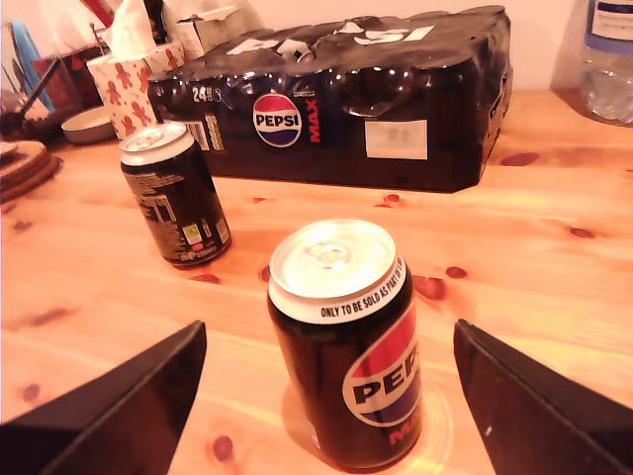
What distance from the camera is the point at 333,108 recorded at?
43.7cm

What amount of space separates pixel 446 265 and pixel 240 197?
254 millimetres

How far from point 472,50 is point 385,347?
0.323 metres

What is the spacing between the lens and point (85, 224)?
51.2 centimetres

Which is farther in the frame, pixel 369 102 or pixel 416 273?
pixel 369 102

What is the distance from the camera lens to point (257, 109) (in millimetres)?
477

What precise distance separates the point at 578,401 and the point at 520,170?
400 mm

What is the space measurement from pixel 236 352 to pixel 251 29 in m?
0.605

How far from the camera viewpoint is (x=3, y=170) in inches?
24.40

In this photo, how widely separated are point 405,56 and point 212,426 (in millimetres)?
345

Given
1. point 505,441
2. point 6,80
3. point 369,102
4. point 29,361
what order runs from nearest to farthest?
point 505,441 < point 29,361 < point 369,102 < point 6,80

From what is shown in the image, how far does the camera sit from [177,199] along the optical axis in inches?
14.30

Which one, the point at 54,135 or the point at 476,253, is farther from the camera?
the point at 54,135

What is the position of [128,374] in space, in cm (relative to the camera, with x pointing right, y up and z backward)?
(-4.2, -2.9, -9.6)

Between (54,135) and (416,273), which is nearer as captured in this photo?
(416,273)

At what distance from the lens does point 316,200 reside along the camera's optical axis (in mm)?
466

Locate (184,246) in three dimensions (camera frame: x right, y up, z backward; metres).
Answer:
(-0.120, -0.006, -0.387)

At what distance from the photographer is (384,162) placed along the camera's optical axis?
0.443m

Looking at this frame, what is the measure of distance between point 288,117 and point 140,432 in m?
0.407

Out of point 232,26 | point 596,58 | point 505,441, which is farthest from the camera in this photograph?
point 232,26

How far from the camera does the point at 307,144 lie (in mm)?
473

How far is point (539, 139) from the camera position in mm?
493

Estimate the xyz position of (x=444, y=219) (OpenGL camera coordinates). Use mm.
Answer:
(108, 19, -398)
